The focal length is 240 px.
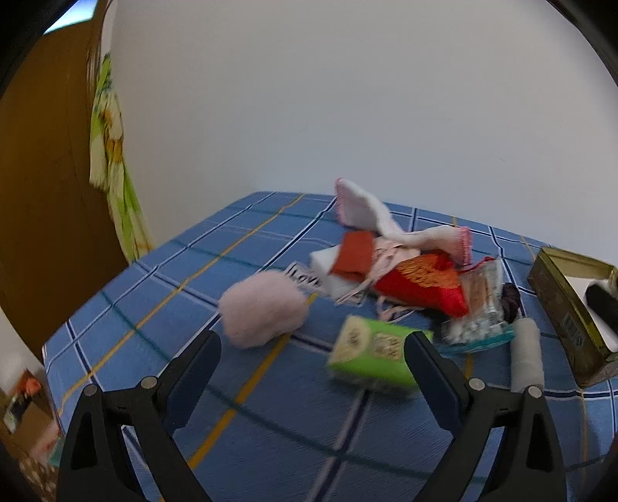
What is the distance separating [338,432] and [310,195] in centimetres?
46.7

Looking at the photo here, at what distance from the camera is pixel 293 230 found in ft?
1.229

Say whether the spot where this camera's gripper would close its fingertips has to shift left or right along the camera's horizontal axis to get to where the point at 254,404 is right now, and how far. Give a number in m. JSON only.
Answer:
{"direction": "left", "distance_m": 0.038}

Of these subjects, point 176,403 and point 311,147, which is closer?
point 176,403

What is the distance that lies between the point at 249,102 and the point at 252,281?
1.559 ft

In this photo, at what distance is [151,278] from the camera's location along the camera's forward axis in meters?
0.283

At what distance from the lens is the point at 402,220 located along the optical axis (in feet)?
1.269

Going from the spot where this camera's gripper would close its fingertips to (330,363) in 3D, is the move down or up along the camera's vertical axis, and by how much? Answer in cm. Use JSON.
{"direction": "down", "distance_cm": 2.8}

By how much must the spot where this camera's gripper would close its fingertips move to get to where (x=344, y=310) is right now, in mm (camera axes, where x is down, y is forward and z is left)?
(7, 84, -32)

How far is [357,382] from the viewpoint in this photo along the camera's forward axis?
143 mm

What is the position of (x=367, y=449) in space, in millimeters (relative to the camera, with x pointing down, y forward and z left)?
(113, 110, -35)

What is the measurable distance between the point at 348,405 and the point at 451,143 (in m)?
0.430

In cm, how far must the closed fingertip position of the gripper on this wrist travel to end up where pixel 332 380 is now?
5.7

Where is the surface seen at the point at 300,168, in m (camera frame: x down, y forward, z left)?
(-0.216, 0.497, 0.021)

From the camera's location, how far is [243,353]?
18.3 cm

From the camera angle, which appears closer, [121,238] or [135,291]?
[135,291]

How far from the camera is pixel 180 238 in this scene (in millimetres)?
382

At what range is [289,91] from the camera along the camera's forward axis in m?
0.399

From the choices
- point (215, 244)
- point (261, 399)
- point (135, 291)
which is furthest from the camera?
point (215, 244)

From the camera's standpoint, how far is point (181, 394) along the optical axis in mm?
65

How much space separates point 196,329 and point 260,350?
0.242 ft

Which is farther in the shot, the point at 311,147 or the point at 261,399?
the point at 311,147

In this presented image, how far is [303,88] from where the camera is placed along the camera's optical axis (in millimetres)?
385

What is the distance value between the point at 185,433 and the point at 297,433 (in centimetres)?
8.0

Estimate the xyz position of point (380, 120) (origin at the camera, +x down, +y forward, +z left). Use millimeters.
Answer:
(-269, 365, -131)

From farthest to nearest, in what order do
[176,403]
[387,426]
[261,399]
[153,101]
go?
[153,101]
[261,399]
[387,426]
[176,403]

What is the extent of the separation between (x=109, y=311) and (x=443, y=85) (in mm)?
618
